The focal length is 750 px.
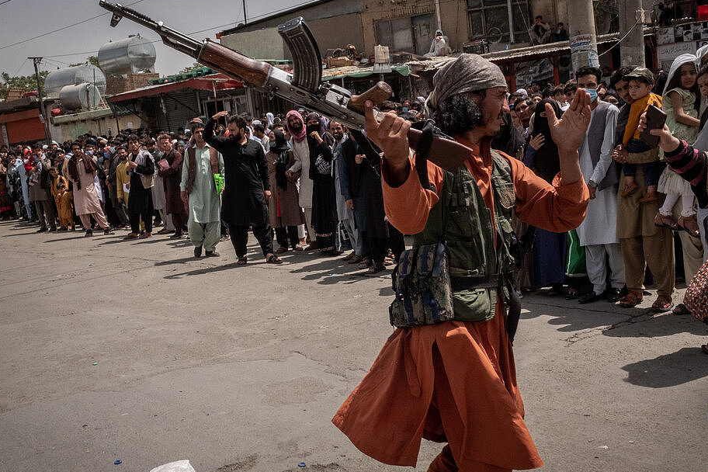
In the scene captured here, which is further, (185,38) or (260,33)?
(260,33)

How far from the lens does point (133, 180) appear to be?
14872 millimetres

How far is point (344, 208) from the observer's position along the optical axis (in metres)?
9.65

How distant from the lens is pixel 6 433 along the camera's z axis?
179 inches

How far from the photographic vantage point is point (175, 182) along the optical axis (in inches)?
531

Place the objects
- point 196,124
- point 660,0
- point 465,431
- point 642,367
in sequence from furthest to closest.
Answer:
point 660,0
point 196,124
point 642,367
point 465,431

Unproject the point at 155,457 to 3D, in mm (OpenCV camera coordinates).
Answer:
(-1057, 1181, 3968)

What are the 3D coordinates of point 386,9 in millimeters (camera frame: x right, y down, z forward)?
(1438, -10098, 33369)

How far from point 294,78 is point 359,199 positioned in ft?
19.0

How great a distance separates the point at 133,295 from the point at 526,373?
17.8ft

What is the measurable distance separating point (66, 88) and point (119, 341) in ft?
117

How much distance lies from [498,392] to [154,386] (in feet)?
11.0

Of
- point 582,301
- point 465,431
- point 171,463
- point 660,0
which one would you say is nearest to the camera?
point 465,431

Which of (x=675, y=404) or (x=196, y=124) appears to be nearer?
(x=675, y=404)

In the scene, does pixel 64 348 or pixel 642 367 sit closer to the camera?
pixel 642 367

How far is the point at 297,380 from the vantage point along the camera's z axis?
5.10 metres

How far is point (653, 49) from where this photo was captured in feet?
84.9

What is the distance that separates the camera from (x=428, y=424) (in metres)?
2.73

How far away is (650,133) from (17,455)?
3672 mm

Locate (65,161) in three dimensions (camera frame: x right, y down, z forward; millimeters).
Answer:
(-6574, -1708, 17011)

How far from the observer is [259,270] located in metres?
9.72

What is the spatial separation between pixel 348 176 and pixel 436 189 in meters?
6.48

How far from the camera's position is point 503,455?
2.49 metres
